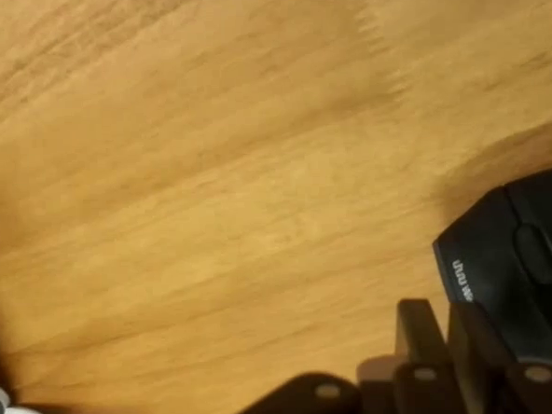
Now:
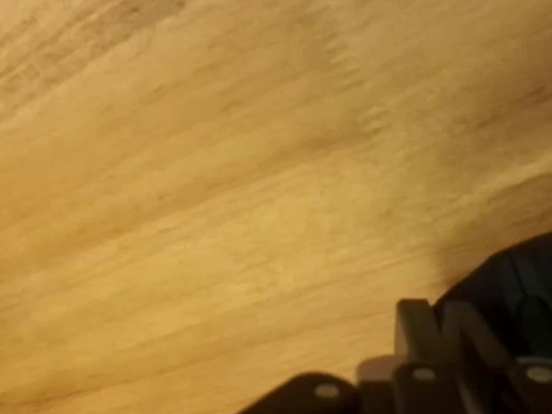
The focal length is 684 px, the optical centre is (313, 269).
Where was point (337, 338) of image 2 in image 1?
[355, 283]
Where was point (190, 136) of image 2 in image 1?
[230, 98]
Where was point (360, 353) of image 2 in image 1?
[377, 295]
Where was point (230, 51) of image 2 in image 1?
[269, 21]
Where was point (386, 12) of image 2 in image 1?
out of view
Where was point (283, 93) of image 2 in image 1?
[316, 59]
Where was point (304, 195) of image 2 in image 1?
[331, 151]
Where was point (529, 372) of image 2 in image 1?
on the gripper
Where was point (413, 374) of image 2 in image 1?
on the gripper
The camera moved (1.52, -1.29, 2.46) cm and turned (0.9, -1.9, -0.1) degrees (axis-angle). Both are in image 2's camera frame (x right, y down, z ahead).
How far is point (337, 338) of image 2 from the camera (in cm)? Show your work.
Match in image 1: (355, 283)
Lens distortion: small
Without the rotation = (355, 283) rotated by (-0.9, 1.9, 0.1) degrees = (378, 294)
Shift in y = 294 - 338 = -44 px
Pixels from centre = 294 - 269 = 25 px
Depth = (focal length * move down - pixels from centre * move ahead) / shift = (684 * (-1.29) - 25 * 2.46) / (-44) = (-882.36 - 61.5) / (-44) = -943.86 / (-44) = 21.5 cm
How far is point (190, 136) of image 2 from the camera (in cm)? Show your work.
Match in image 1: (230, 98)
Lens distortion: small
Without the rotation = (230, 98) rotated by (-0.9, 1.9, 0.1) degrees = (253, 110)
Shift in x = 253 - 190 = 63 px
Pixels from centre = 253 - 313 = -60 px
Depth = (focal length * move right - pixels from centre * move ahead) / shift = (684 * 1.52 - (-60) * 2.46) / 63 = (1039.68 - (-147.6)) / 63 = 1187.28 / 63 = 18.8 cm
